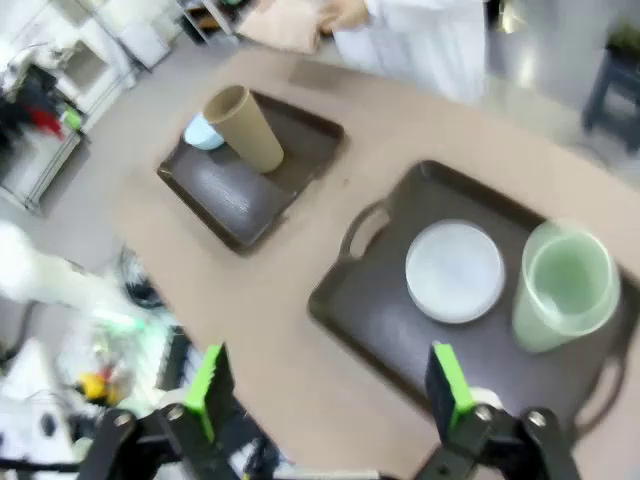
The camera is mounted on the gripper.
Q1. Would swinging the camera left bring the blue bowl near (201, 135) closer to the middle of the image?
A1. Yes.

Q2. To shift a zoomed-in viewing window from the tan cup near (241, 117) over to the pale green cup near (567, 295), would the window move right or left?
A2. Right.

